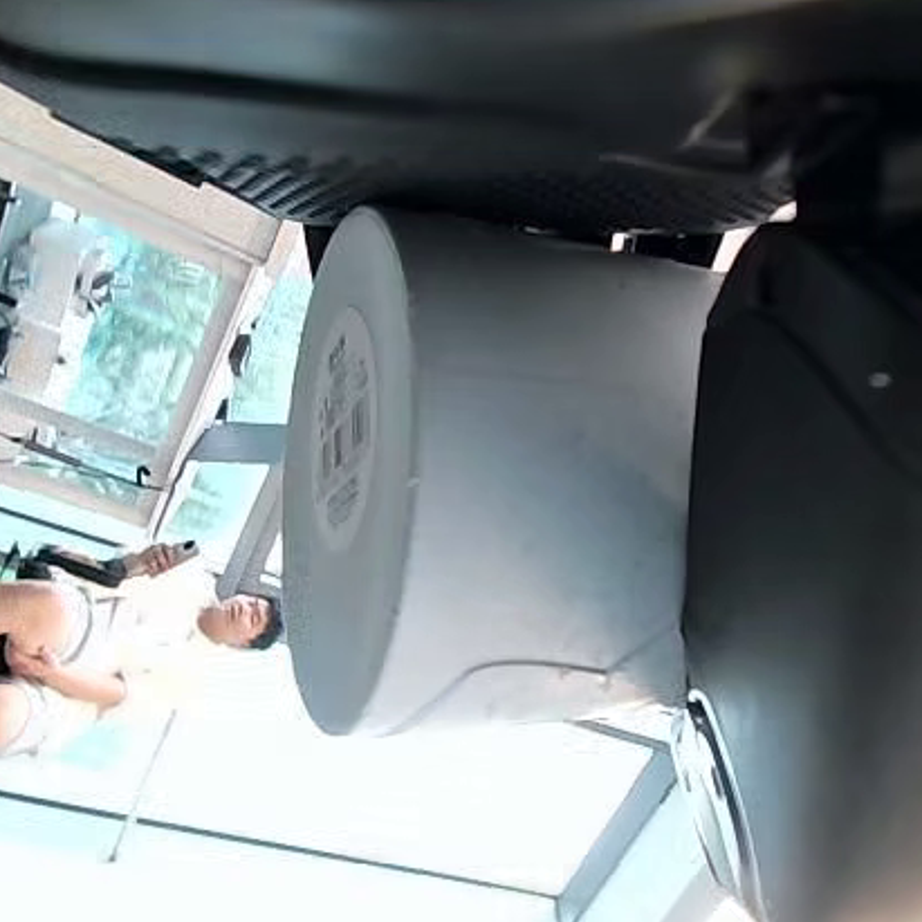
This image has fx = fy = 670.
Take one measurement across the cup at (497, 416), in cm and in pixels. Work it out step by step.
Actual size ~ 5.3 cm
Opposite edges: (466, 723), (516, 232)
Size in pixels = sqrt((516 - 466)**2 + (723 - 232)**2) = 494 px
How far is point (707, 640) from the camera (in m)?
0.067
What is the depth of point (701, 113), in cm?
4.9
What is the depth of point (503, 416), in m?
0.065
